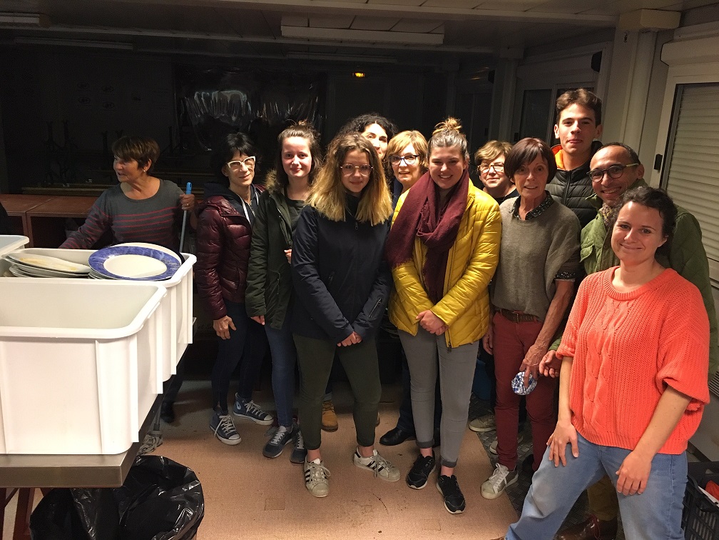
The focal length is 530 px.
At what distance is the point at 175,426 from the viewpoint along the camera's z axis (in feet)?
8.87

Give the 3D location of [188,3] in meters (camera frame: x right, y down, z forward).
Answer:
(-0.86, -1.34, 2.68)

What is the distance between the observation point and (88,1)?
3016 millimetres

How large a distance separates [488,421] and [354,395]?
2.98 ft

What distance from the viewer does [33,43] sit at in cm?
516

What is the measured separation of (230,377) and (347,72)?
14.8 ft

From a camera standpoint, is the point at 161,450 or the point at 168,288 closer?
the point at 168,288

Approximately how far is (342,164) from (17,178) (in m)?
5.51

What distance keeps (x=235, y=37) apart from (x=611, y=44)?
2828 millimetres

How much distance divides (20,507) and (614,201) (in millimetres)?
2057

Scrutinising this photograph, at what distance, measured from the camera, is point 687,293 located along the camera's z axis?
1476 millimetres

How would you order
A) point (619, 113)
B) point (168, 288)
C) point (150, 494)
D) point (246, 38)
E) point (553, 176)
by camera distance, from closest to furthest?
1. point (168, 288)
2. point (150, 494)
3. point (553, 176)
4. point (619, 113)
5. point (246, 38)

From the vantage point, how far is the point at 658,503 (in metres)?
1.52

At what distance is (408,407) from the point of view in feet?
8.54

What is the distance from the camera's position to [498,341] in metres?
2.17

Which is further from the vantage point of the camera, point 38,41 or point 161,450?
point 38,41

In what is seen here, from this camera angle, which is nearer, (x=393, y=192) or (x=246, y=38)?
(x=393, y=192)

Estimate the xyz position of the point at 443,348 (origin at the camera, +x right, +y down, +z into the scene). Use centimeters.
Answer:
(34, 32, 215)

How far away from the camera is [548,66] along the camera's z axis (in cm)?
396

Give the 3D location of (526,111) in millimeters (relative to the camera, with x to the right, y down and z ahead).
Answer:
(1408, -1342, 4520)

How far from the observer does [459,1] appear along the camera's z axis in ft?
8.30

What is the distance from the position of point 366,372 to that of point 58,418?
1.32 m

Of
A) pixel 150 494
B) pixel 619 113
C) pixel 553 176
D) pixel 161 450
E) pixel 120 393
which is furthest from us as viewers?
pixel 619 113
